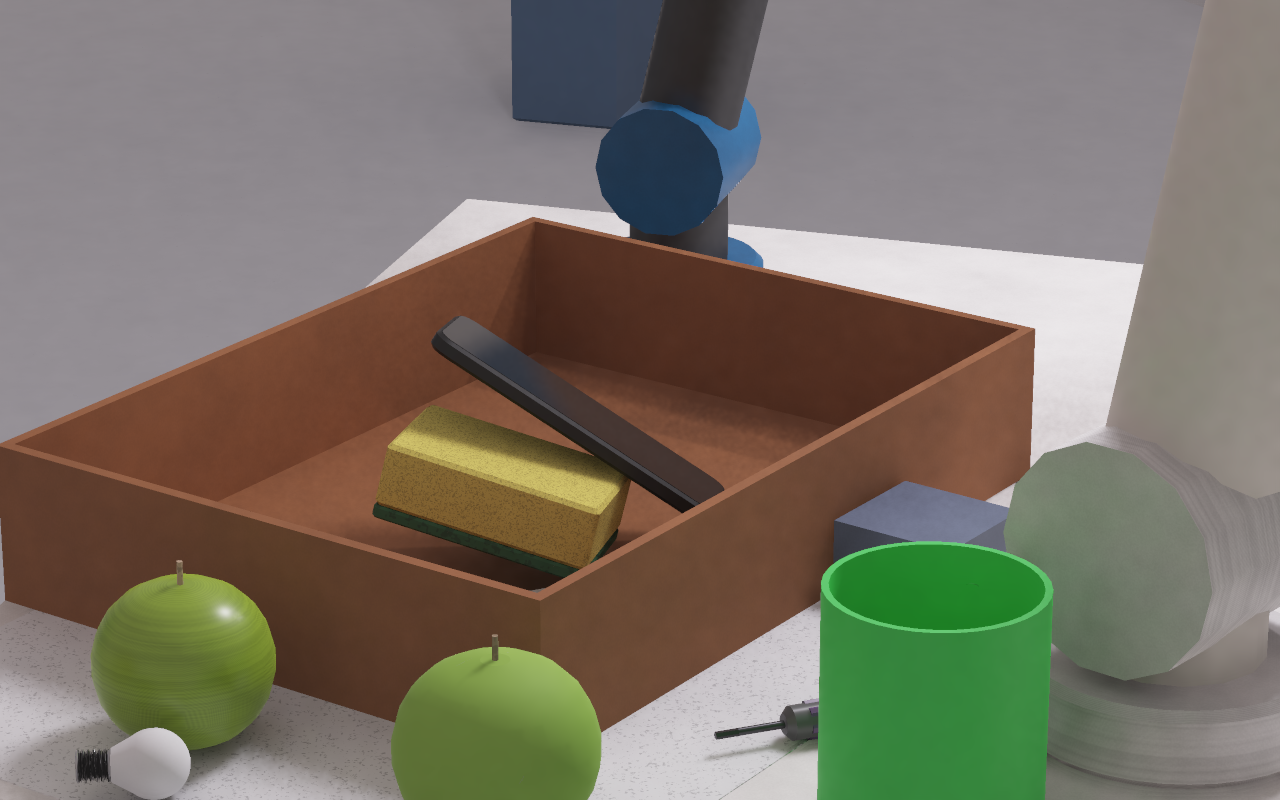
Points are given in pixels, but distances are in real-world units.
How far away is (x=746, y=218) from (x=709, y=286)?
91.93 inches

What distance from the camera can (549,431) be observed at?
2001 mm

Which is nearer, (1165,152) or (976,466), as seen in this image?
(976,466)

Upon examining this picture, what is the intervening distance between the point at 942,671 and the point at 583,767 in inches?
5.68

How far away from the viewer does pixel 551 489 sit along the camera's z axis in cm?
178.1

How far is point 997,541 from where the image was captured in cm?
180.4

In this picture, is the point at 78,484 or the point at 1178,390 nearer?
the point at 1178,390

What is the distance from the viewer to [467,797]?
1.54 metres

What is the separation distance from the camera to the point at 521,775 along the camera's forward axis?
1.54 m

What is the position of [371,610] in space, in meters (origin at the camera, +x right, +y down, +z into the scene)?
(-0.112, 0.088, 1.680)

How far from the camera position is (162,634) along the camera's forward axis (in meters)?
1.63

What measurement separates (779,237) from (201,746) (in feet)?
2.42

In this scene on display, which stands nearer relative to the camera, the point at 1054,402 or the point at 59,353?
the point at 1054,402

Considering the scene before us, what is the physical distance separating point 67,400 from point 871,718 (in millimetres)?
2371

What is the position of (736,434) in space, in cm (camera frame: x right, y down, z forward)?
(4.8, 1.7, 199.8)

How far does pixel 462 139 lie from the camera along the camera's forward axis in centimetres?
463.3

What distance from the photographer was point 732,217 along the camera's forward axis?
4363 mm
